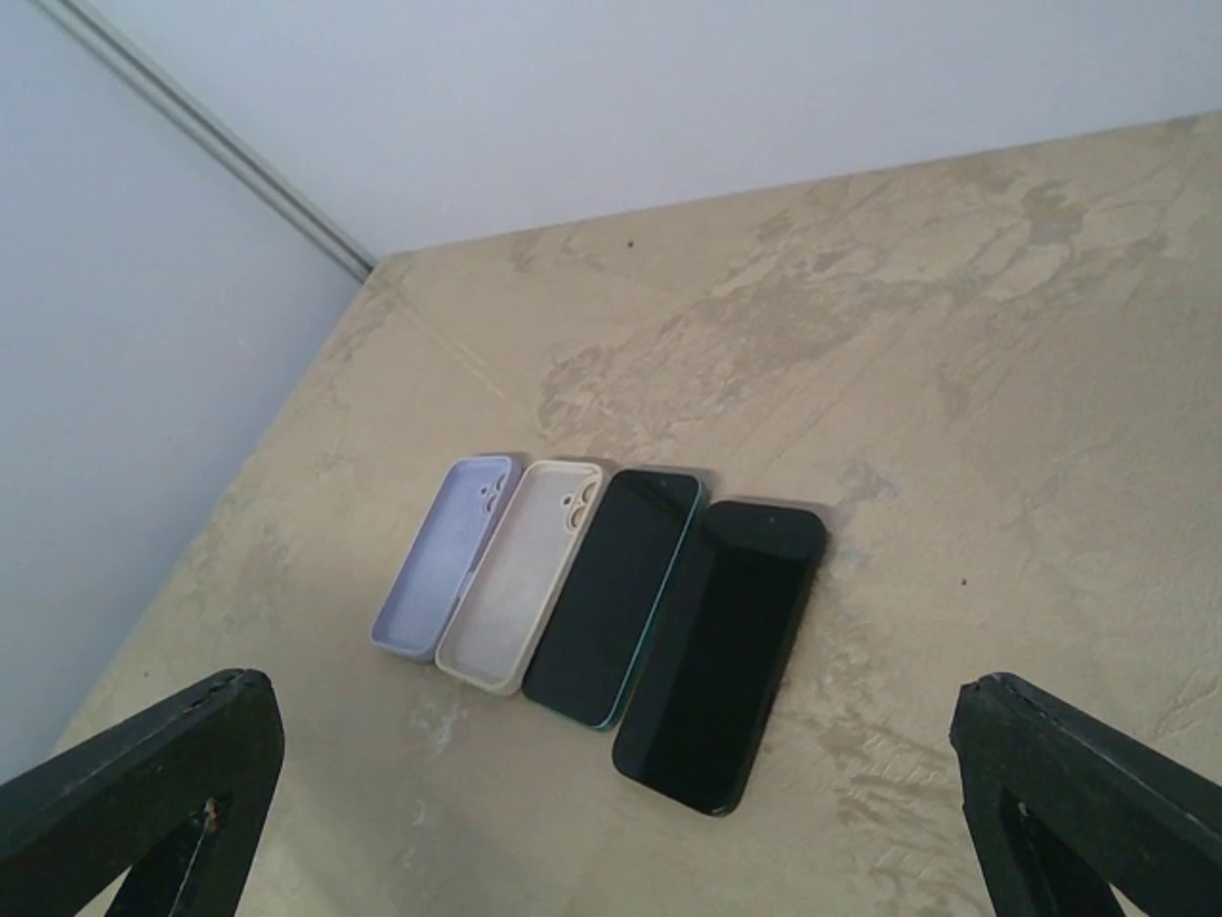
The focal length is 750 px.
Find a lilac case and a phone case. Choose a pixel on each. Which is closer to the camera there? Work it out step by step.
Lilac case: pixel (464, 514), depth ≈ 53.9 cm
Phone case: pixel (499, 621), depth ≈ 46.0 cm
Comparison: 46.0 < 53.9
Closer to the camera: phone case
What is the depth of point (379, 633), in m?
0.52
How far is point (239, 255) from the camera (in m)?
0.87
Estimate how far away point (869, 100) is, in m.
0.45
